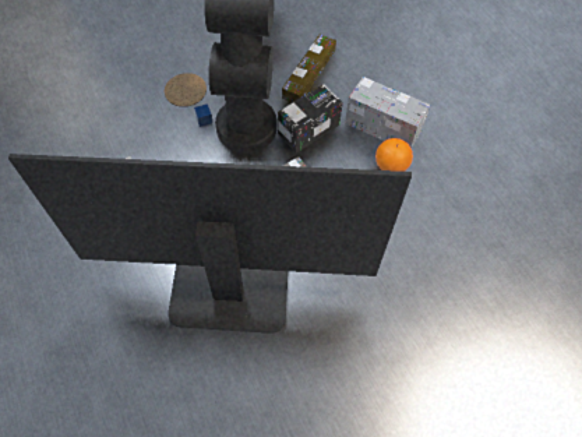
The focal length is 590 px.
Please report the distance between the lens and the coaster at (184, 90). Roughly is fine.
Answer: It's 136 cm away.
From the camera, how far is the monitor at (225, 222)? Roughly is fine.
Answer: Roughly 88 cm.
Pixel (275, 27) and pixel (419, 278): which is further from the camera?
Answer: Pixel (275, 27).
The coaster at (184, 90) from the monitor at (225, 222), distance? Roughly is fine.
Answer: Estimated: 59 cm.
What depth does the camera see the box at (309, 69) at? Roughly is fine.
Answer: Roughly 135 cm.
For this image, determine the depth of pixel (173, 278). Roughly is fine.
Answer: It's roughly 113 cm from the lens.
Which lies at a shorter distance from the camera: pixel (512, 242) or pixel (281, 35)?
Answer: pixel (512, 242)
